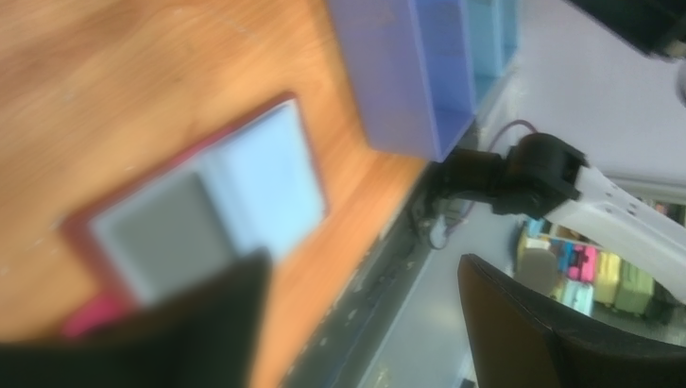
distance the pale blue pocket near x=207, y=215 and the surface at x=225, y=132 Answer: About 5.0 cm.
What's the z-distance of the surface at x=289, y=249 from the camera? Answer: About 29.5 cm.
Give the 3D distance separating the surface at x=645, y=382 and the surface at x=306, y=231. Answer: About 26.8 cm.
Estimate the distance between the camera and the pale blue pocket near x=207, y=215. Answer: About 23.8 cm.
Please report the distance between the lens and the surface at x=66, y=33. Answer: About 17.8 cm.
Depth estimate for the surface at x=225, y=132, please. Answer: About 24.6 cm.
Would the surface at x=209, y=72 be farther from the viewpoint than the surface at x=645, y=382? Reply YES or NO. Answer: YES.
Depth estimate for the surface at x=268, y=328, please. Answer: About 30.7 cm.
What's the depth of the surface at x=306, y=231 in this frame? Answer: About 30.7 cm.
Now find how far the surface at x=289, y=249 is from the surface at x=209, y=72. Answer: About 13.0 cm.
